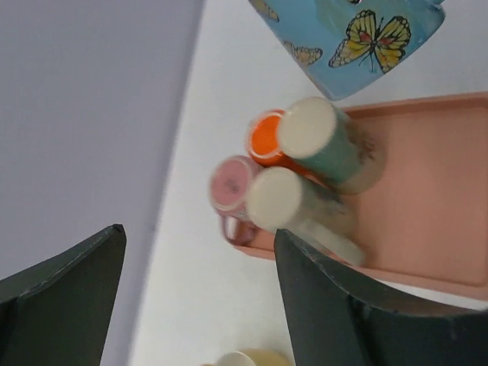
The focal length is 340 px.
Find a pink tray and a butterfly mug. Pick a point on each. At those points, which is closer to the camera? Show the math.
Pink tray: at (421, 232), depth ≈ 40.5 cm
Butterfly mug: at (346, 33), depth ≈ 19.8 cm
Depths: 19.8 < 40.5
Closer to the camera: butterfly mug
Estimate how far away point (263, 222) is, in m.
0.389
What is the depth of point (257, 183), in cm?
41.0
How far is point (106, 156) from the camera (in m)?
0.680
